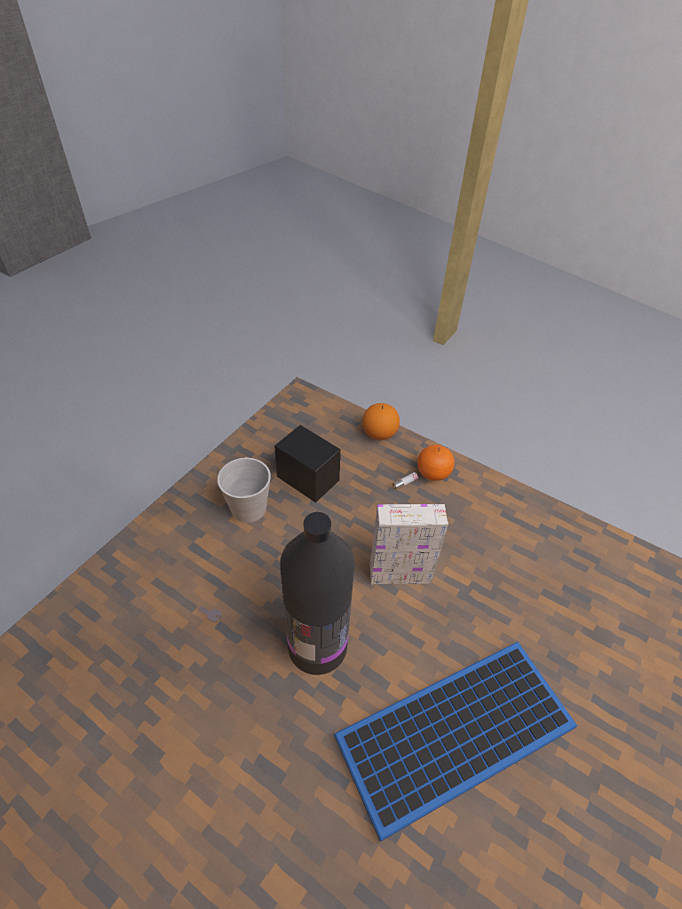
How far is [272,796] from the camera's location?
701 mm

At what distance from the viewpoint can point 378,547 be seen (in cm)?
82.4

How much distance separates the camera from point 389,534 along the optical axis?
2.628 ft

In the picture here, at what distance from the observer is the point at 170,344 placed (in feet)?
7.66

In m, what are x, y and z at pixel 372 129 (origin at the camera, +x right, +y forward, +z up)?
(0.178, 3.173, 1.835)

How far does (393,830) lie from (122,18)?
332.5 centimetres

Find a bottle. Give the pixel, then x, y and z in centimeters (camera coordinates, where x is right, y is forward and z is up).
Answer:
(317, 596), at (-2.6, 63.3, -15.9)

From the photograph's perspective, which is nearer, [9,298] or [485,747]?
[485,747]

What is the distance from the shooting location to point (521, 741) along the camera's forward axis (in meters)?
0.74

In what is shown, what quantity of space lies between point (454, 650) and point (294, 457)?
401 millimetres

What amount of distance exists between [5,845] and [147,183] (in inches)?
126.95

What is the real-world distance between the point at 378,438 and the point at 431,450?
0.385ft

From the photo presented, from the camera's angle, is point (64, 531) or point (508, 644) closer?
point (508, 644)

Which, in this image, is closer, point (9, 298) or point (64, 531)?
point (64, 531)

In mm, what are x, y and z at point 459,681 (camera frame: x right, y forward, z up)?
(166, 788, -318)

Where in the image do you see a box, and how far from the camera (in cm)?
(407, 542), 81.8 cm

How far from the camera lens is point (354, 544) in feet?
3.13

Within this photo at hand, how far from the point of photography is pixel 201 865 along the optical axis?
2.142 feet

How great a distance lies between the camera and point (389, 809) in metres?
0.68
